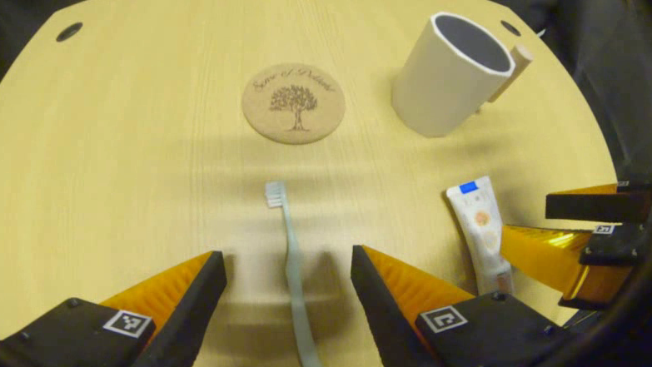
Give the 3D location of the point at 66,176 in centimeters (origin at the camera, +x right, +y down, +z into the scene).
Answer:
(-24.0, 0.5, 16.1)

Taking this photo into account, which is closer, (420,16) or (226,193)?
(226,193)

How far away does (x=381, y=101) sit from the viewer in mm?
243

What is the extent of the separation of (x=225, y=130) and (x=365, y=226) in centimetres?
14.4

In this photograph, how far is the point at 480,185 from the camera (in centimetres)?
21.5

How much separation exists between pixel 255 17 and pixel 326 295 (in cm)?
33.8

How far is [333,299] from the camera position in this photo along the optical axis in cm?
18.2

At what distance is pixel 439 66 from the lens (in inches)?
6.45

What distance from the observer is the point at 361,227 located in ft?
0.665

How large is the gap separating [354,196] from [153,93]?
215mm

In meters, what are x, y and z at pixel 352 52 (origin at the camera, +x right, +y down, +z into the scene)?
(0.034, -0.159, 0.257)

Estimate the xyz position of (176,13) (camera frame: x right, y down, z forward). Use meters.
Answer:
(-0.189, -0.248, 0.237)

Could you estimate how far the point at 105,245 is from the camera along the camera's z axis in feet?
0.515

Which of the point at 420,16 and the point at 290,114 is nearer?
the point at 290,114

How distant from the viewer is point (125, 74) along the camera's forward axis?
0.658 ft

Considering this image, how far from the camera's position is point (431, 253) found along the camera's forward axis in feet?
0.675

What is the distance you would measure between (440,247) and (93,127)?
1.130ft

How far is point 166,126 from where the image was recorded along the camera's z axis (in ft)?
0.644

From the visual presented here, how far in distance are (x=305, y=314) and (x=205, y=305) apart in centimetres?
9.1

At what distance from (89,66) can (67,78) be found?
0.037m
